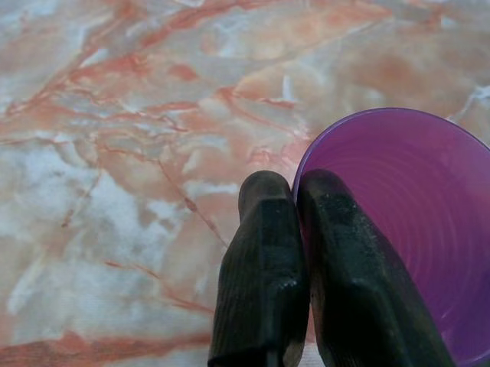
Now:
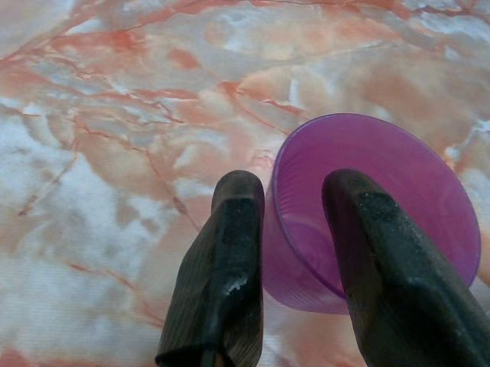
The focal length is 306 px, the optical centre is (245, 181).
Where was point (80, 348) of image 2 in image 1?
[121, 327]
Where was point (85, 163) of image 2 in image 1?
[108, 177]
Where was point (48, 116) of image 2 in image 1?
[74, 142]
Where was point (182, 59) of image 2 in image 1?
[182, 72]
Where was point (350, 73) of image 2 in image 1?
[341, 60]
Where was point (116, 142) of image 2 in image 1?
[132, 156]
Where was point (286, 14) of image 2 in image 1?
[275, 12]
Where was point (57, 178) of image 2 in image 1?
[88, 193]
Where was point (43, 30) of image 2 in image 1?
[61, 67]
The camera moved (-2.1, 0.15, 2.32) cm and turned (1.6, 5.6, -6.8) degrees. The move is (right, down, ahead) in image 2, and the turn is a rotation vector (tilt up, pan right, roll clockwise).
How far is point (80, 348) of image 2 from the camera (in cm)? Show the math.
Same point in image 1: (121, 327)
Lens distortion: small
Without the rotation = (121, 327) rotated by (-1.6, -5.6, 6.8) degrees = (64, 327)
Disparity in y = 327 - 348 = -21 px
Pixels from centre = 327 - 181 = 146 px
Depth = (focal length * move down - pixels from centre * move ahead) / disparity = (306 * 0.15 - 146 * 2.32) / (-21) = (45.9 - 338.72) / (-21) = -292.82 / (-21) = 13.9 cm
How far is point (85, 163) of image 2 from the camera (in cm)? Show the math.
Same point in image 1: (108, 177)
Lens distortion: small
Without the rotation = (108, 177) rotated by (-1.6, -5.6, 6.8) degrees = (72, 167)
Disparity in x = 72 - 85 = -13 px
Pixels from centre = 72 - 245 = -173 px
Depth = (focal length * move right - pixels from centre * move ahead) / disparity = (306 * (-2.1) - (-173) * 2.32) / (-13) = (-642.6 - (-401.36)) / (-13) = -241.24 / (-13) = 18.6 cm
